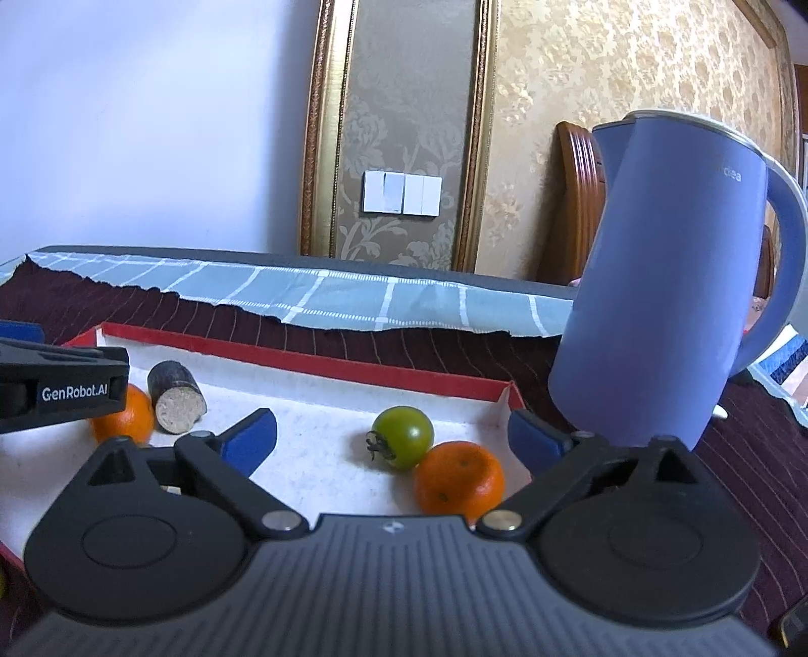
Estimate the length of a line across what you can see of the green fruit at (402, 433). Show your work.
True span ≈ 3.2 cm
Edge pixels: (388, 463), (415, 408)
Span in pixels = √((415 - 388)² + (463 - 408)²) = 61 px
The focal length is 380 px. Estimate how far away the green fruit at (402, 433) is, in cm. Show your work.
Depth = focal length × true span / span in pixels = 380 × 3.2 / 61 = 19.9 cm
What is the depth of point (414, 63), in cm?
69.3
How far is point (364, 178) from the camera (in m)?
0.764
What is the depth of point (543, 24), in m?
0.733
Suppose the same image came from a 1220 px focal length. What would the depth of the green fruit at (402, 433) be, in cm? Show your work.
Depth = focal length × true span / span in pixels = 1220 × 3.2 / 61 = 64.0 cm
